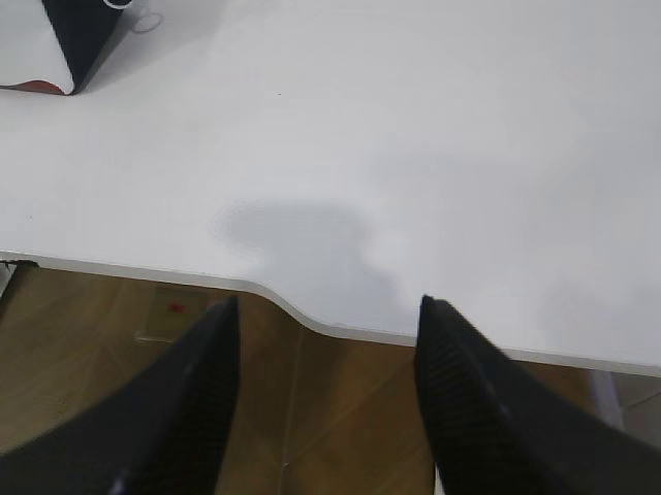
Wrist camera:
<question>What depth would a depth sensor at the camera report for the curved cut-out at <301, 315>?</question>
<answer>12.9 inches</answer>
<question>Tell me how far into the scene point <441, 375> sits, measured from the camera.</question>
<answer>4.0 inches</answer>
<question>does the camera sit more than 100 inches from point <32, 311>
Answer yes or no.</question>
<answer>No</answer>
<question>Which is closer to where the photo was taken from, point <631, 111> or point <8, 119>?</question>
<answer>Point <8, 119></answer>
